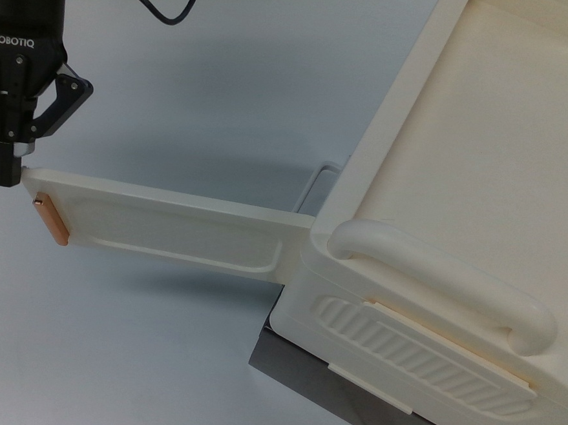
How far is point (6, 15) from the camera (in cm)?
41.3
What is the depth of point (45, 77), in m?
0.447
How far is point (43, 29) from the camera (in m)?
0.438
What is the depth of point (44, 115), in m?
0.450
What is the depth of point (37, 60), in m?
0.443
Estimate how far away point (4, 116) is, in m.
0.473
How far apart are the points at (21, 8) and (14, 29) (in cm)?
2.8
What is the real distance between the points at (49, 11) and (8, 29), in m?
0.037
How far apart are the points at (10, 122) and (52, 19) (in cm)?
8.6
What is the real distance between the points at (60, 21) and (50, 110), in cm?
6.9
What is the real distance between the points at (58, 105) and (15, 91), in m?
0.033
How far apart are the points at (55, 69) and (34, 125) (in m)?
0.047
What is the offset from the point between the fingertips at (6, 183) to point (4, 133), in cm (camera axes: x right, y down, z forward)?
0.3, -4.0, -1.3
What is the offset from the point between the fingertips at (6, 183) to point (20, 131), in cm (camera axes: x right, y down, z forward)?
1.9, -4.0, -2.2
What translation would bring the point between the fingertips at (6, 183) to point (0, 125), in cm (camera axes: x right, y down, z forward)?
0.3, -4.5, -2.1
